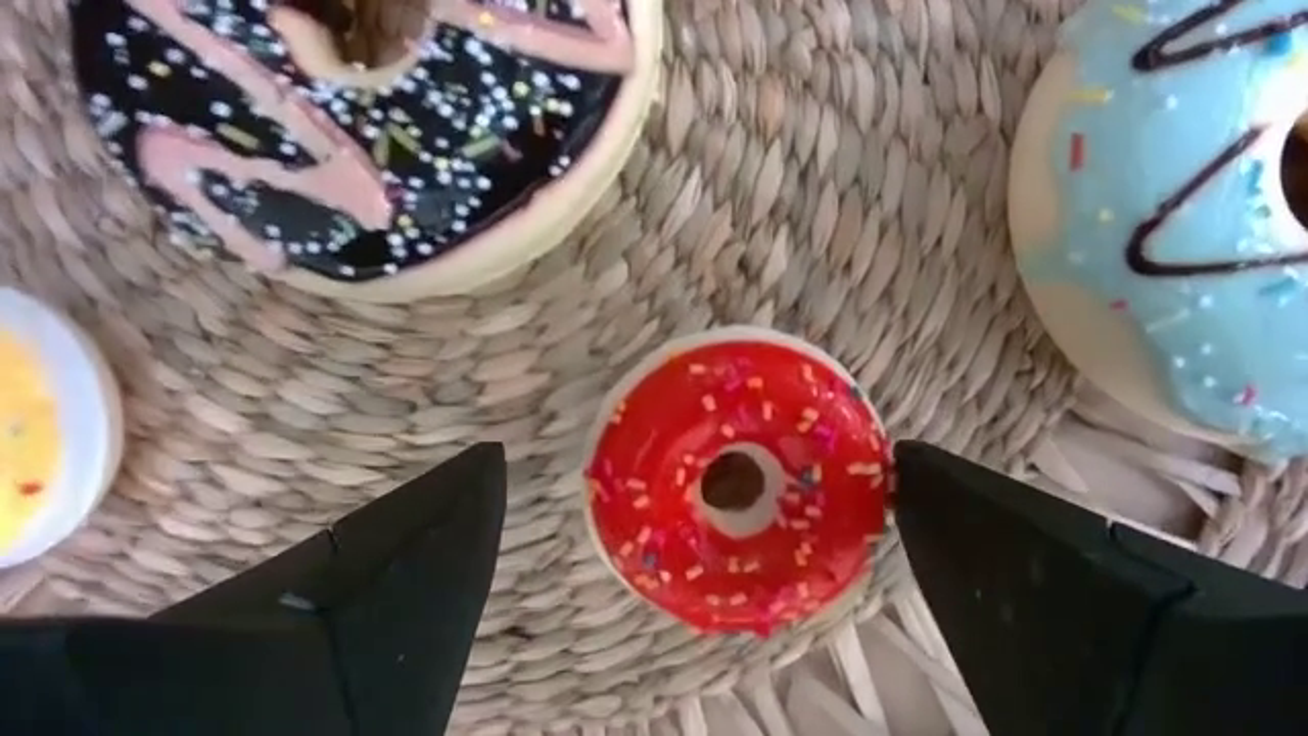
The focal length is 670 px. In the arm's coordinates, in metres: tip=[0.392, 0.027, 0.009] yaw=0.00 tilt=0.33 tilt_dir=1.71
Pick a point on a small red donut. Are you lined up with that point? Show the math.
Small red donut: pixel (738, 463)
Where the gripper would land: (714, 477)
Offset right in the image ≈ 0.004 m
Offset up in the image ≈ 0.003 m
Image right, in the arm's axes = (cos(yaw), sin(yaw)) = (cos(0.00), sin(0.00)) = (1.000, 0.000)
Image up, in the arm's axes = (-sin(yaw), cos(yaw)) = (0.000, 1.000)
Move = offset right * image right + offset up * image up = 0.004 * (1.000, 0.000) + 0.003 * (0.000, 1.000) = (0.004, 0.003) m
New position = tip + move = (0.392, 0.027) + (0.004, 0.003) = (0.396, 0.030) m
Distance to move = sqrt(0.004^2 + 0.003^2) = 0.005 m
Lined up (within 0.02 m)? 0.005 < 0.02, so yes
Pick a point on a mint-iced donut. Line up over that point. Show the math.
Mint-iced donut: pixel (1159, 238)
Where the gripper would land: (714, 477)
Offset right in the image ≈ 0.059 m
Offset up in the image ≈ 0.037 m
Image right, in the arm's axes = (cos(yaw), sin(yaw)) = (cos(0.00), sin(0.00)) = (1.000, 0.000)
Image up, in the arm's axes = (-sin(yaw), cos(yaw)) = (0.000, 1.000)
Move = offset right * image right + offset up * image up = 0.059 * (1.000, 0.000) + 0.037 * (0.000, 1.000) = (0.059, 0.037) m
New position = tip + move = (0.392, 0.027) + (0.059, 0.037) = (0.451, 0.064) m
Distance to move = sqrt(0.059^2 + 0.037^2) = 0.070 m
Already lined up (within 0.02 m)? 0.070 >= 0.02, so no
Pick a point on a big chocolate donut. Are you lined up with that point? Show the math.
Big chocolate donut: pixel (393, 176)
Where the gripper would land: (714, 477)
Offset right in the image ≈ -0.043 m
Offset up in the image ≈ 0.043 m
Image right, in the arm's axes = (cos(yaw), sin(yaw)) = (cos(0.00), sin(0.00)) = (1.000, 0.000)
Image up, in the arm's axes = (-sin(yaw), cos(yaw)) = (0.000, 1.000)
Move = offset right * image right + offset up * image up = -0.043 * (1.000, 0.000) + 0.043 * (0.000, 1.000) = (-0.043, 0.043) m
New position = tip + move = (0.392, 0.027) + (-0.043, 0.043) = (0.349, 0.070) m
Distance to move = sqrt((-0.043)^2 + 0.043^2) = 0.061 m
Lined up (within 0.02 m)? 0.061 >= 0.02, so no
